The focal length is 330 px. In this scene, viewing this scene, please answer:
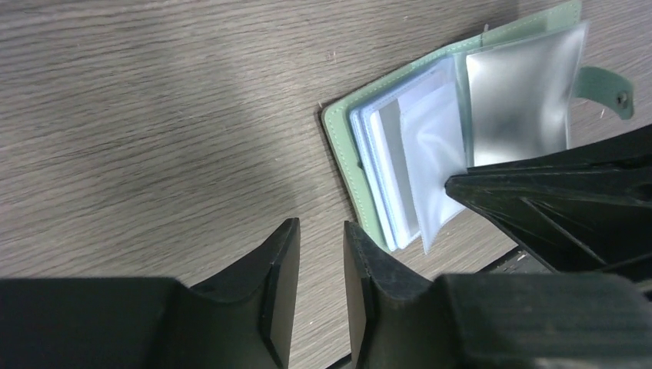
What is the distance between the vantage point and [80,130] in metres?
0.11

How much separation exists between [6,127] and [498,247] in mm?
315

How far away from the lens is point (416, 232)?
0.20 m

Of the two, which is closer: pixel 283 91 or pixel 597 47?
pixel 283 91

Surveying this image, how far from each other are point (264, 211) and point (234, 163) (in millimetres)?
29

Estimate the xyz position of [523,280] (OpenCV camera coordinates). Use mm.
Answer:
(21, 10, 34)

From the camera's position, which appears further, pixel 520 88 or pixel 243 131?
pixel 520 88

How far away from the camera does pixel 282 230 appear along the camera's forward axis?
0.13 m

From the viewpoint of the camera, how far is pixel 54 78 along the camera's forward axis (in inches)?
4.18

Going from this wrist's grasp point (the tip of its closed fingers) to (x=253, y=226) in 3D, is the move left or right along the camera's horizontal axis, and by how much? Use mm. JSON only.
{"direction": "left", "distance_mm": 32}

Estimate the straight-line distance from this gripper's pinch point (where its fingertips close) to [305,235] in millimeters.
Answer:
30

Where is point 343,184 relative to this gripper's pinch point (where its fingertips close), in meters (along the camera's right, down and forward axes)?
(0.012, -0.019, 0.029)

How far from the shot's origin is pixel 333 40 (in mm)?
148

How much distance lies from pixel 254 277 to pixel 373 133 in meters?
0.10

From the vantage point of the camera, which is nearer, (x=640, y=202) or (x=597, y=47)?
(x=640, y=202)

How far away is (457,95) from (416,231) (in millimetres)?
83

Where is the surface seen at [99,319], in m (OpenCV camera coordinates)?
(-0.022, 0.013, 0.032)

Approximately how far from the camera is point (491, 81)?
0.19 metres

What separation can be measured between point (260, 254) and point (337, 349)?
157 millimetres

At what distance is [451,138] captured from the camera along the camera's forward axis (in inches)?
7.31

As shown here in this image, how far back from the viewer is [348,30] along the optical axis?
0.492 ft

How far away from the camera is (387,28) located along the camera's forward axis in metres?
0.16

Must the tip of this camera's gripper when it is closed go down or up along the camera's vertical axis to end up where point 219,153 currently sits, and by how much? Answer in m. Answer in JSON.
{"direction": "up", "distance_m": 0.032}

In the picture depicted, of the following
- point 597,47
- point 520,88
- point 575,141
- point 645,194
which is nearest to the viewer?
point 645,194

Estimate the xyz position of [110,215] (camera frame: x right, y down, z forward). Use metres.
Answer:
(-0.084, 0.012, 0.128)

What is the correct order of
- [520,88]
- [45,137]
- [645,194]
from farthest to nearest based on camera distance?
[520,88]
[645,194]
[45,137]

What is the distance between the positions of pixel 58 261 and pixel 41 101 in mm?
60
